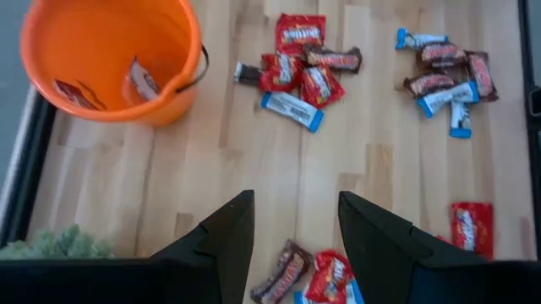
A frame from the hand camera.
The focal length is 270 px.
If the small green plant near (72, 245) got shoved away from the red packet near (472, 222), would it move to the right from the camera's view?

No

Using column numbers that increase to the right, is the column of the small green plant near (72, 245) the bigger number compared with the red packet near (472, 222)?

No

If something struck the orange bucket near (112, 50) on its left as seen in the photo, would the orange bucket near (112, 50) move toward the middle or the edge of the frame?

The middle

